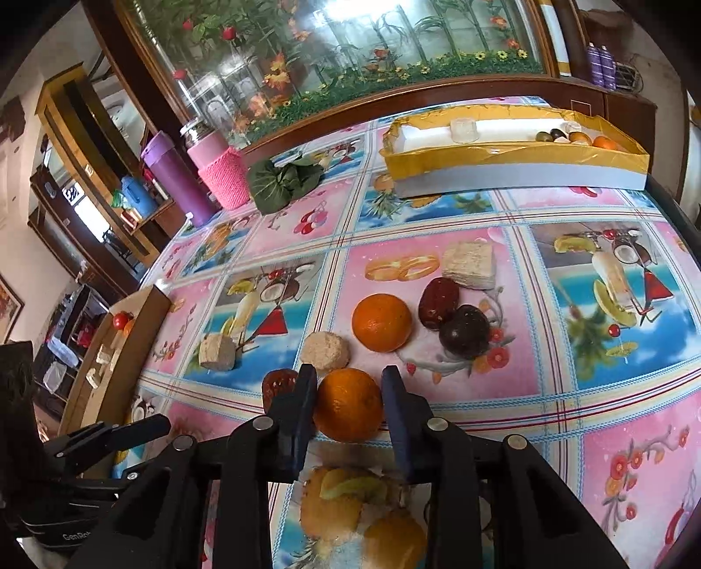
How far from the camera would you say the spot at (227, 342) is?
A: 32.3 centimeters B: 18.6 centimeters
B
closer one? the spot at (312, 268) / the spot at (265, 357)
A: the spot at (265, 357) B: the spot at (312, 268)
A
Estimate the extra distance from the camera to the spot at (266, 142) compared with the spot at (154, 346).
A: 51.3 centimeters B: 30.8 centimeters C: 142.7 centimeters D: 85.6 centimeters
D
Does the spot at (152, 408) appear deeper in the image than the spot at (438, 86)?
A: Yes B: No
B
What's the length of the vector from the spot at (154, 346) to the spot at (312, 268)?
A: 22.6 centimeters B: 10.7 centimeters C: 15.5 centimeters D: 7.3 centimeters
A
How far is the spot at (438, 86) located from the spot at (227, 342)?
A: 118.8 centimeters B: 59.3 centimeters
A
